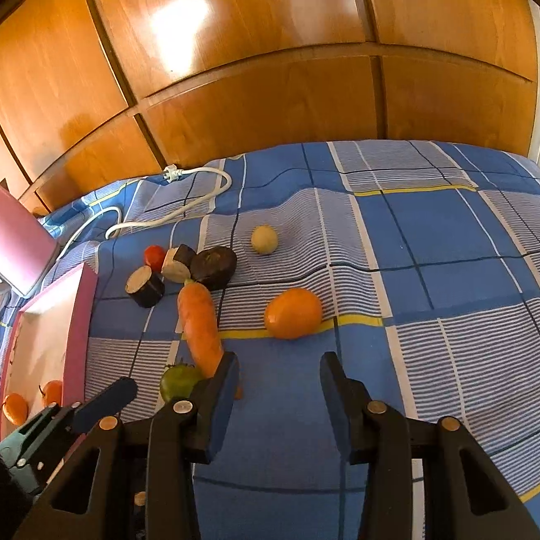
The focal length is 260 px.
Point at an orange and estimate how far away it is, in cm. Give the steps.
Location: (292, 315)
Edges: (264, 323), (321, 304)
Size in the image = √((321 - 264)² + (323 - 304)²) = 60 px
Real size ≈ 3.9 cm
Depth = focal length × real size / size in the image = 260 × 3.9 / 60 = 16.9 cm
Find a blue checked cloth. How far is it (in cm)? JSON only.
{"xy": [465, 287], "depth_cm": 16.3}
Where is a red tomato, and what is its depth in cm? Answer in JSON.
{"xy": [154, 254], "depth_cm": 24.5}
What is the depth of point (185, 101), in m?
0.302
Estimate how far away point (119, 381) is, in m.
0.140
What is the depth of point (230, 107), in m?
0.317
